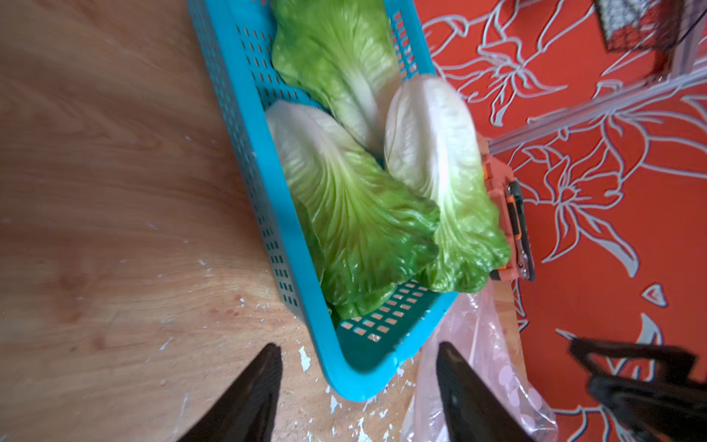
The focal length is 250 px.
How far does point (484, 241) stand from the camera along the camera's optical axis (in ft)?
0.690

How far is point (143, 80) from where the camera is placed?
18.4 centimetres

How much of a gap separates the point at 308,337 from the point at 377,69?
0.263m

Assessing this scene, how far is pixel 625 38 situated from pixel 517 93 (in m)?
0.300

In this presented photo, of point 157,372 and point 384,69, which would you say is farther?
point 384,69

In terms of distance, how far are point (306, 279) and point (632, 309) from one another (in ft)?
2.580

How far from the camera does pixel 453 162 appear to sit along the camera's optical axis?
20.6 cm

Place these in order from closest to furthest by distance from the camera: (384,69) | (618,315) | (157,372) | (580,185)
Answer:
(157,372) → (384,69) → (618,315) → (580,185)

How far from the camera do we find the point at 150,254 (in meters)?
0.167

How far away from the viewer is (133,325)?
0.155 m

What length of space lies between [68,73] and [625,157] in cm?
94.4

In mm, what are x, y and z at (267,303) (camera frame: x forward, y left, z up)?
(214, 78, -73)

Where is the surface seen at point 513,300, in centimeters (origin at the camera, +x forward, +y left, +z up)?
(64.0, -40.2, -21.1)

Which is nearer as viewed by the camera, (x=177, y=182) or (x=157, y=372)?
(x=157, y=372)

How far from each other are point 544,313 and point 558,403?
0.646 feet

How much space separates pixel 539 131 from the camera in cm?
72.6

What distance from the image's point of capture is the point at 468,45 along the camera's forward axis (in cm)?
49.4

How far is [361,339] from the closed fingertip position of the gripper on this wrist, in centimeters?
8.3

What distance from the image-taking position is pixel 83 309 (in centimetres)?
14.2

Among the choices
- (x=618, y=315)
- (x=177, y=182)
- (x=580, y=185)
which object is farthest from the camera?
(x=580, y=185)

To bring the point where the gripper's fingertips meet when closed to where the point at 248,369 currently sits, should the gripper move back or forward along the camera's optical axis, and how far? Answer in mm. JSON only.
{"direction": "back", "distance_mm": 18}

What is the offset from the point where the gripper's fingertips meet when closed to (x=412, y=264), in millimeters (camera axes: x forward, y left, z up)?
(62, -35, 21)

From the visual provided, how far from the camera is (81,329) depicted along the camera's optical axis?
0.140 meters

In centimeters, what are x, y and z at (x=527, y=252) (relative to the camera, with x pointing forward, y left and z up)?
(57.7, -39.6, -8.5)

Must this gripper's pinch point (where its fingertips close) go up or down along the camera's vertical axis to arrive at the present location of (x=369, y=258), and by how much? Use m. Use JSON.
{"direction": "up", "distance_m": 0.024}

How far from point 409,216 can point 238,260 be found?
143 millimetres

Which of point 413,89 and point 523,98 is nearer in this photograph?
point 413,89
